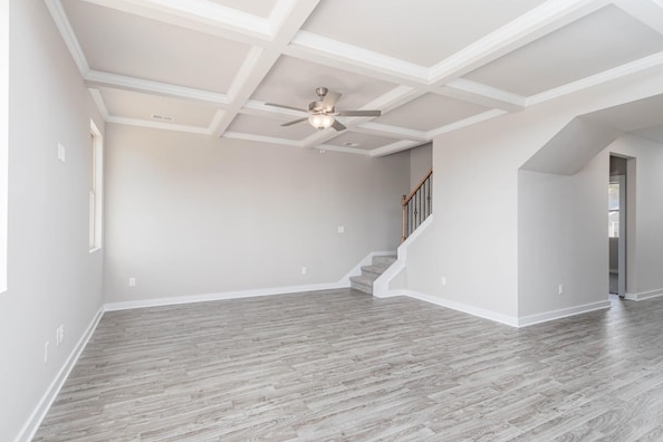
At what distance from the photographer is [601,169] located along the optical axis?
5340mm

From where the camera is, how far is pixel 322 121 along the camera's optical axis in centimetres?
380

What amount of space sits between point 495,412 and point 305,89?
11.4 ft

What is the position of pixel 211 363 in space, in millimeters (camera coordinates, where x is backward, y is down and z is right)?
(-3227, 1350, -1137)

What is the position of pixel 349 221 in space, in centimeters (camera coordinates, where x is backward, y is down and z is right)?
(-708, 1, 38)

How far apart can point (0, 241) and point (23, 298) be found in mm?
447

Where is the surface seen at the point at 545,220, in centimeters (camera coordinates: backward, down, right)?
(-472, -1, 293)

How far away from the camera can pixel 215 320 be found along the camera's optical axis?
4599 millimetres

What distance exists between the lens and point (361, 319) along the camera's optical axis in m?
4.71

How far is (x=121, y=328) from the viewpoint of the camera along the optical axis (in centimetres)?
423

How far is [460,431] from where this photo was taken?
218 cm

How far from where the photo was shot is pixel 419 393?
266cm

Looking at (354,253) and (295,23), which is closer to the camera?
(295,23)

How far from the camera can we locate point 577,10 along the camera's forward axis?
2.35m

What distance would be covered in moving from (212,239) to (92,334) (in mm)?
2226

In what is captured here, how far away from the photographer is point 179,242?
552 cm

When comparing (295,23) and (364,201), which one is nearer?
(295,23)

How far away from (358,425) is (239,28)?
2.94 metres

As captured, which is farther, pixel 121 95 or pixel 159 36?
pixel 121 95

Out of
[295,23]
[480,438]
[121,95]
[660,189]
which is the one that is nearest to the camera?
[480,438]

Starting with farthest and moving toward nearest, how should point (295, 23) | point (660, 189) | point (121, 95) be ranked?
1. point (660, 189)
2. point (121, 95)
3. point (295, 23)

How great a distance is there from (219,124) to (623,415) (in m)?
5.35

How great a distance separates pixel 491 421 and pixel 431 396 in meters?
0.45
